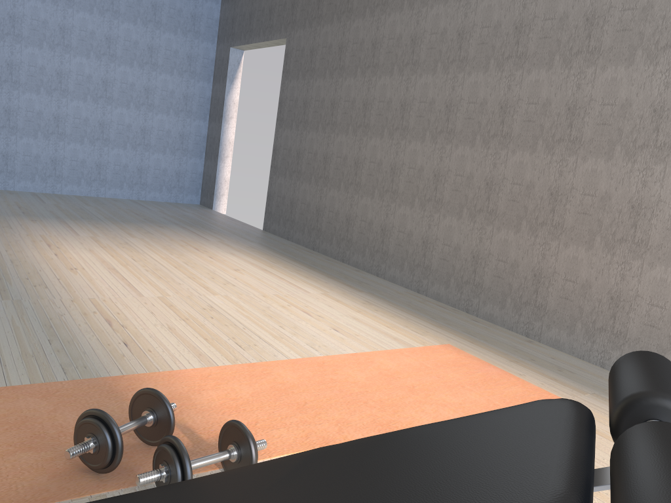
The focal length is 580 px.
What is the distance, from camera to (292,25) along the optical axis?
237 inches

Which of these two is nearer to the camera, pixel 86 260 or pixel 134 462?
pixel 134 462

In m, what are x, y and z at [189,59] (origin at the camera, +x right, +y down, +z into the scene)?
(-1.88, -2.46, 7.45)

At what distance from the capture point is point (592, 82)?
3.27 meters

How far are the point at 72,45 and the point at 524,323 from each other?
592 centimetres

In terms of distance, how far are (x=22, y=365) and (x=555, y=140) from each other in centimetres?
299

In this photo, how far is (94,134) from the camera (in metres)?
7.02

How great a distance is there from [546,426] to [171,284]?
3.22m

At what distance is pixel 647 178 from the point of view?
9.86 feet

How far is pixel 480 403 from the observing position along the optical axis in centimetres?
243

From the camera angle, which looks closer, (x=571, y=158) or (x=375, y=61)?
(x=571, y=158)

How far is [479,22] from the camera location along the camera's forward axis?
3.95 meters

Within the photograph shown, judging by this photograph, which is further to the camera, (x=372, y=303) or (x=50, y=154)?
(x=50, y=154)

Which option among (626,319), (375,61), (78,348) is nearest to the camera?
(78,348)

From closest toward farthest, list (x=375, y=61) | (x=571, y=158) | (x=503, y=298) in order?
(x=571, y=158), (x=503, y=298), (x=375, y=61)

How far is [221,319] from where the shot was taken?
305 centimetres

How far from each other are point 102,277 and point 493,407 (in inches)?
94.8

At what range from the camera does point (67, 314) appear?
2.78 m

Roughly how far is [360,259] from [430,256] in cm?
84

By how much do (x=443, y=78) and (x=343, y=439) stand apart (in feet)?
9.97

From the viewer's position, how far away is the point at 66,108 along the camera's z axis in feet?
22.3

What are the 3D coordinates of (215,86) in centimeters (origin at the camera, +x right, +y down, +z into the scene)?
(-158, -216, 761)

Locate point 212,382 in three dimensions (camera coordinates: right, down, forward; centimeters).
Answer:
(-48, 51, 225)
